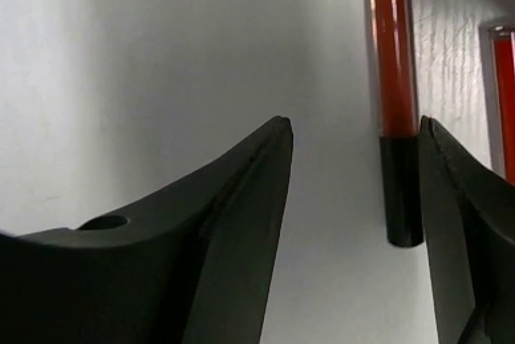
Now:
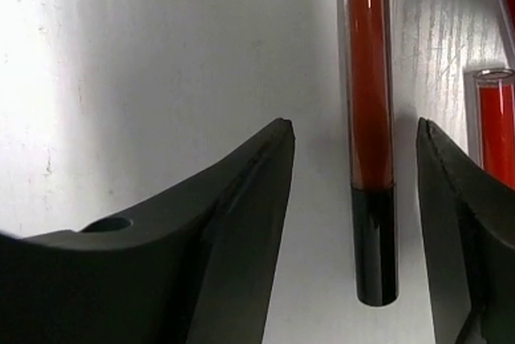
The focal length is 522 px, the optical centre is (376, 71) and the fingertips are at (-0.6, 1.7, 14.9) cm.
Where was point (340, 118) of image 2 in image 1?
[367, 74]
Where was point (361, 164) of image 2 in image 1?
[387, 114]
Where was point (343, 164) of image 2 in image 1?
[370, 114]
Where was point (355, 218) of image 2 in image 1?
[383, 165]
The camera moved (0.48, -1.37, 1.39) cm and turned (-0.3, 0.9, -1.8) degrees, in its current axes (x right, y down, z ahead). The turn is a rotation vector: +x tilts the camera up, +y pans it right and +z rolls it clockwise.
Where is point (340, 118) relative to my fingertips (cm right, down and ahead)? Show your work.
Match in image 1: (367, 74)
Lens distortion: small
Corrected for the turn = (367, 74) rotated by (0.3, -0.9, 1.8) degrees = (359, 71)
Parallax in y = 71 - 118 = -47 px
Pixels from centre = 71 - 71 = 0 px
Depth = (focal length × move down - pixels from centre × move ahead) / parallax = (522 × (-1.37) - 0 × 1.39) / (-47) = (-715.14 - 0) / (-47) = -715.14 / (-47) = 15.2 cm
Right of the camera = (x - centre x) × depth / focal length = (340 - 376) × 15.2 / 522 = -1.0 cm
Down from the camera = (y - centre y) × depth / focal length = (118 - 71) × 15.2 / 522 = 1.4 cm
Offset = (right, down, depth) - fingertips = (-1.0, 1.4, 15.2) - (-0.6, 1.7, 14.9) = (-0.4, -0.3, 0.3) cm
Between the fingers? yes
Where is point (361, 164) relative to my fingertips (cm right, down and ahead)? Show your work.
Match in image 1: (387, 114)
Lens distortion: small
Corrected for the turn = (387, 114) rotated by (0.3, -0.9, 1.8) degrees = (377, 111)
Parallax in y = 111 - 164 = -53 px
Pixels from centre = 111 - 71 = 40 px
Depth = (focal length × move down - pixels from centre × move ahead) / parallax = (522 × (-1.37) - 40 × 1.39) / (-53) = (-715.14 - 55.6) / (-53) = -770.74 / (-53) = 14.5 cm
Right of the camera = (x - centre x) × depth / focal length = (361 - 376) × 14.5 / 522 = -0.4 cm
Down from the camera = (y - centre y) × depth / focal length = (164 - 71) × 14.5 / 522 = 2.6 cm
Offset = (right, down, depth) - fingertips = (-0.4, 2.6, 14.5) - (-0.6, 1.7, 14.9) = (0.2, 0.9, -0.4) cm
Between the fingers? yes
